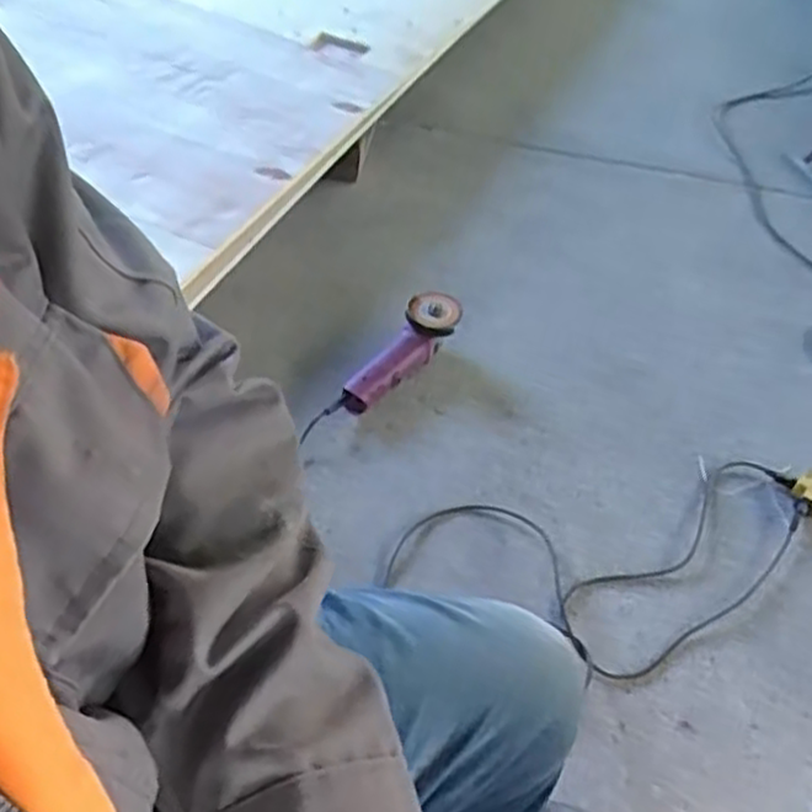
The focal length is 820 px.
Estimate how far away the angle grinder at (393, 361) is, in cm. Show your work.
Opposite edges: (447, 294), (356, 413)
Actual span ≈ 26.4 cm
Span in pixels = √((447 − 356)² + (413 − 294)²) = 150 px
Depth = focal length × actual span ÷ span in pixels = 820 × 26.4 ÷ 150 = 144.3 cm
